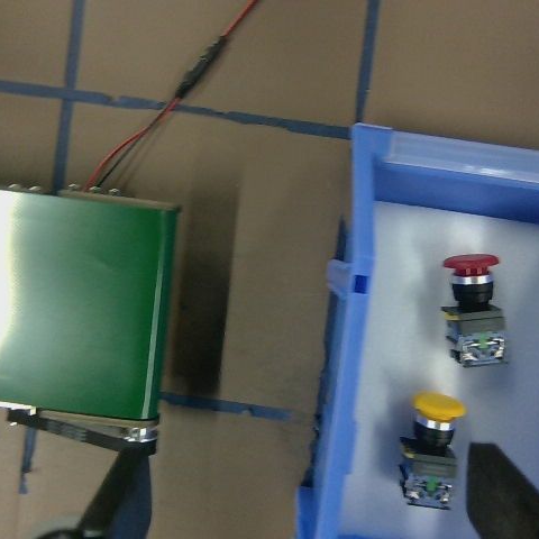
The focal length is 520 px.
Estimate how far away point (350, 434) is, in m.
0.321
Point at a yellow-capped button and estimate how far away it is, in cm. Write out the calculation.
Pixel: (440, 409)
Edges: (412, 402), (465, 413)
Size in pixels = √((465 − 412)² + (413 − 402)²) = 54 px
Actual size ≈ 4.1 cm
Distance = focal length × actual size ÷ size in pixels = 520 × 4.1 ÷ 54 = 39.5 cm
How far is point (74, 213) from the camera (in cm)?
37.5
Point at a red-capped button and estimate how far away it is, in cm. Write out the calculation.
Pixel: (465, 264)
Edges: (444, 265), (492, 265)
Size in pixels = 492 − 444 = 48 px
Actual size ≈ 3.7 cm
Distance = focal length × actual size ÷ size in pixels = 520 × 3.7 ÷ 48 = 40.1 cm
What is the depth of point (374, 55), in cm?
44.8
